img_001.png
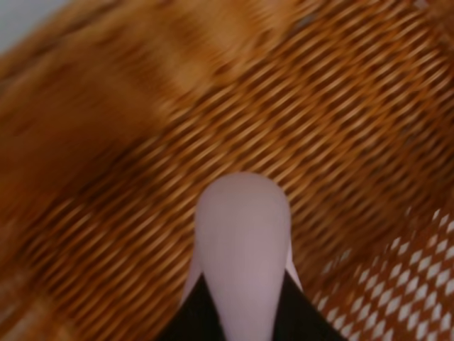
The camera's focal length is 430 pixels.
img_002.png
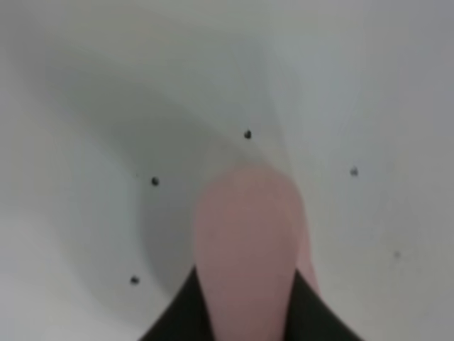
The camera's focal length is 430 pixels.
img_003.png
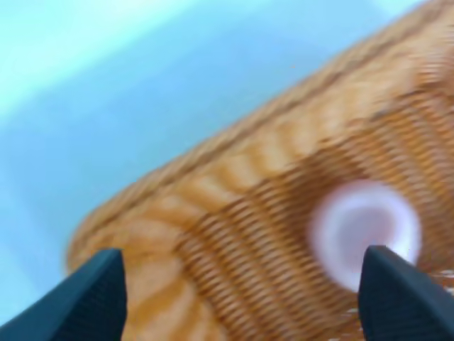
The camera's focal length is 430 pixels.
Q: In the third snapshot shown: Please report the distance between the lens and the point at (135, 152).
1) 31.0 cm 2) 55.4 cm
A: 1
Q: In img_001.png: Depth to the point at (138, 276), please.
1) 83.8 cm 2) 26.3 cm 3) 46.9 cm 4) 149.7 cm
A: 2
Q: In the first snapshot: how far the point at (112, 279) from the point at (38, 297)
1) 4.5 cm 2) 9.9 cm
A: 1
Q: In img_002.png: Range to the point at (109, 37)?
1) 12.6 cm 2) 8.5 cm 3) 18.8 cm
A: 1
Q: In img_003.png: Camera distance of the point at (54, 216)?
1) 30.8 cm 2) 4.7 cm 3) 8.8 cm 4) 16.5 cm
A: 1
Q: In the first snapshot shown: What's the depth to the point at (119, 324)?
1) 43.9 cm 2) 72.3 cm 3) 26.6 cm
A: 3
